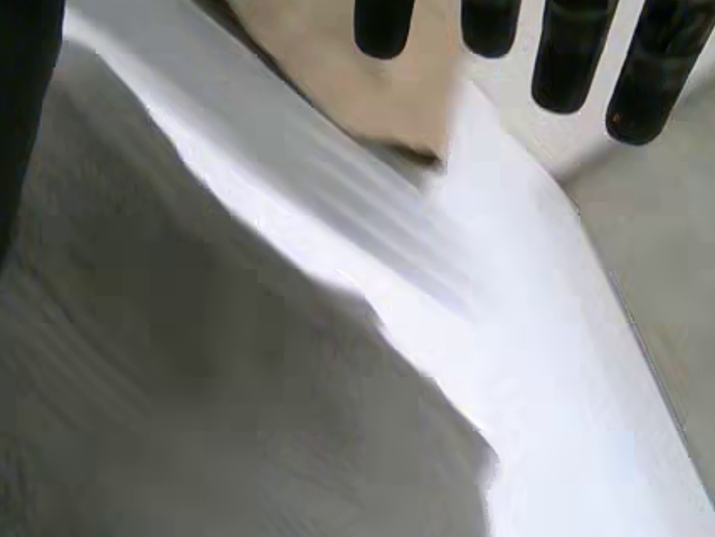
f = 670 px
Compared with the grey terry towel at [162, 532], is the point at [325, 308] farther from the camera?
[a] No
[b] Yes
b
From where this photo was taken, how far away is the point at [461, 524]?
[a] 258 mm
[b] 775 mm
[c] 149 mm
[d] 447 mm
a
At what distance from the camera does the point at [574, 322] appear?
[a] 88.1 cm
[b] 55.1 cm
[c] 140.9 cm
b
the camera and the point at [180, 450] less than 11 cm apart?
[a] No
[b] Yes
a
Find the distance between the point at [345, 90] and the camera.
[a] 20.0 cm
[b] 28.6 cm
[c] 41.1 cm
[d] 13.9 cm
c
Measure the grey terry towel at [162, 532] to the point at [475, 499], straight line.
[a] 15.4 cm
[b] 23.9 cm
a
